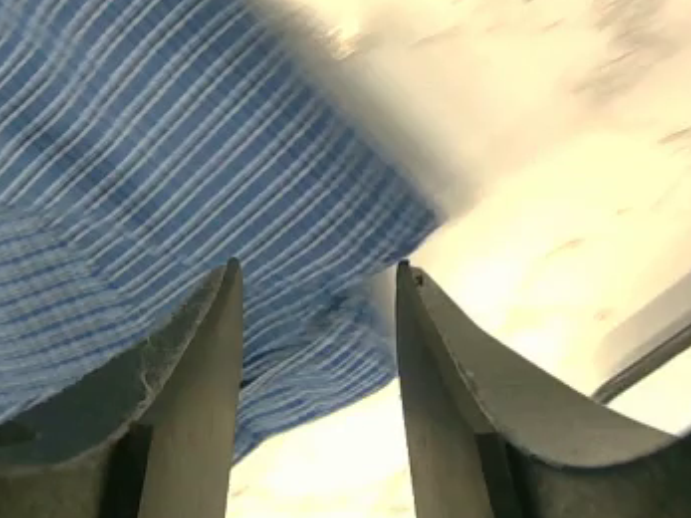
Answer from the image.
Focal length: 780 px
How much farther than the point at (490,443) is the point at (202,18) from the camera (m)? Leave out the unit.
0.156
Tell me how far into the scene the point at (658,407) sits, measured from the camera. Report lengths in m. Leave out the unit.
0.264
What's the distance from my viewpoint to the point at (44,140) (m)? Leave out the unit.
0.255
